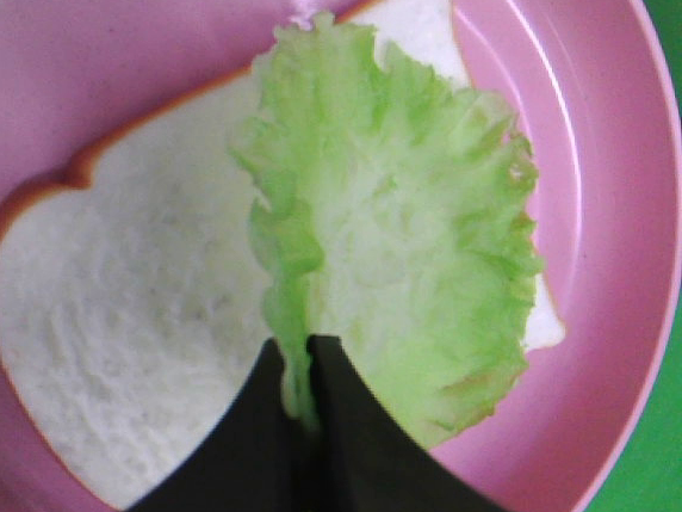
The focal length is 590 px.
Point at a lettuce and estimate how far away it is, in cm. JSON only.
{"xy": [394, 178], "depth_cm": 13.5}
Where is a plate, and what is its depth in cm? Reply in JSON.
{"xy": [44, 56], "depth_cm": 13.1}
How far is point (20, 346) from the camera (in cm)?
12.2
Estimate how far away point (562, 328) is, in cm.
17.2
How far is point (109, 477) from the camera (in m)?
0.129
